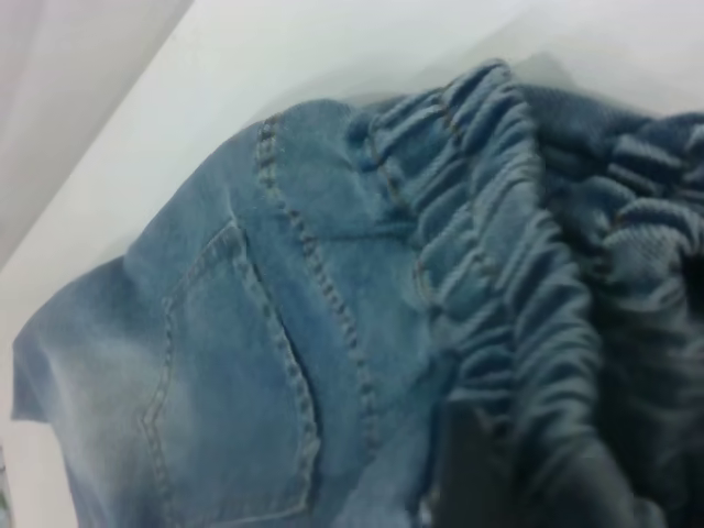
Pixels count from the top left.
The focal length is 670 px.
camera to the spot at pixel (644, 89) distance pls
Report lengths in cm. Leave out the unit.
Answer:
17
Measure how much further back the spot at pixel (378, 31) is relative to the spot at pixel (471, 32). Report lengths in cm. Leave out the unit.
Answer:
3
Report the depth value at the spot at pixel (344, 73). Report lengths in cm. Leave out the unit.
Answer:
26
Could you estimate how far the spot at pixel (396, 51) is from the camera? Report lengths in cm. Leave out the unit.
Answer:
23
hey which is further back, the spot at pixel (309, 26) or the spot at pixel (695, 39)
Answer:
spot at pixel (309, 26)
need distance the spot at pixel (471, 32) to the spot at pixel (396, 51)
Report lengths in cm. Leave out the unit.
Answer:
3
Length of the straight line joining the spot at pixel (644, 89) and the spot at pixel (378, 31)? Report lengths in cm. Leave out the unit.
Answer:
10
